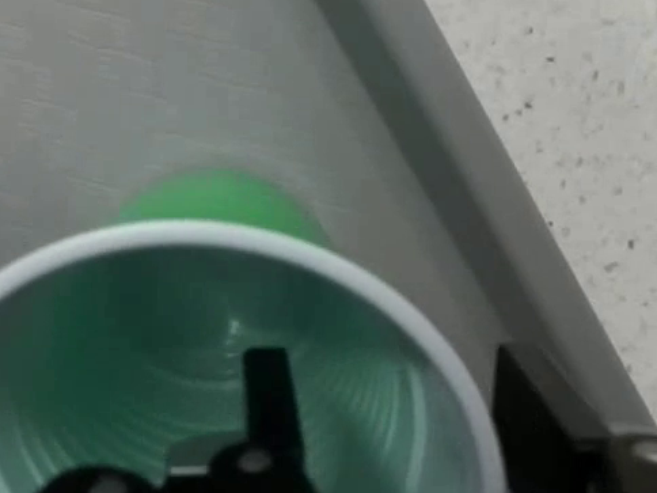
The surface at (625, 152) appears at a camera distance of 0.256 meters.
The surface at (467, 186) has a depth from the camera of 0.238 meters.
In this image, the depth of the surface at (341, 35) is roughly 0.240 meters.
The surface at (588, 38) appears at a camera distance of 0.247 meters.
